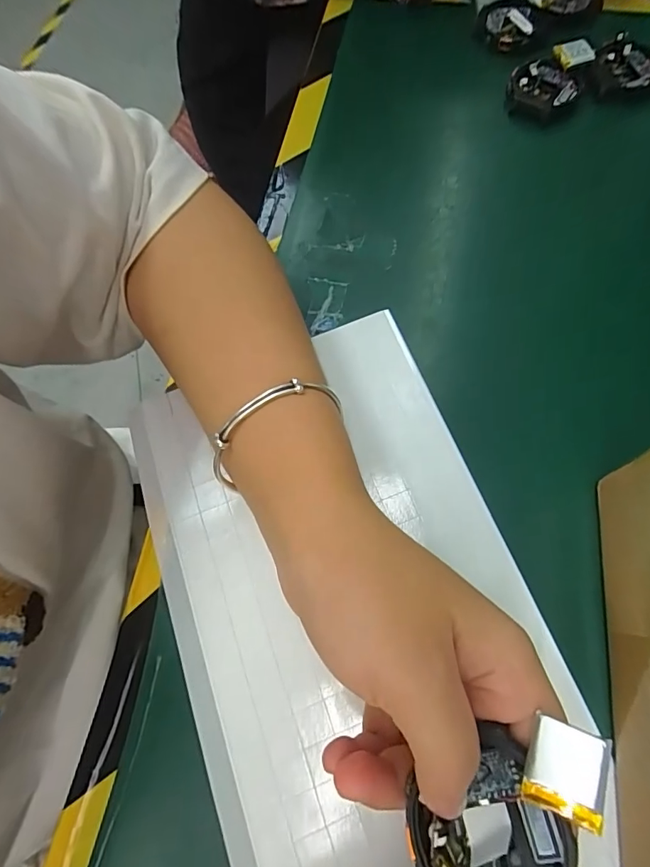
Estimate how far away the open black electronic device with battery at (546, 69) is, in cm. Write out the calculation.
Edge pixels: (507, 99), (594, 50)
Real span ≈ 7.1 cm
Apparent span = √((594 − 507)² + (99 − 50)²) = 100 px
Focal length ≈ 450 px
Depth = focal length × real span ÷ apparent span = 450 × 7.1 ÷ 100 = 31.9 cm
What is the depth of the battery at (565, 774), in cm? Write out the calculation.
Edge pixels: (583, 730), (560, 816)
Real span ≈ 2.6 cm
Apparent span = √((583 − 560)² + (816 − 730)²) = 89 px
Depth = focal length × real span ÷ apparent span = 450 × 2.6 ÷ 89 = 13.1 cm
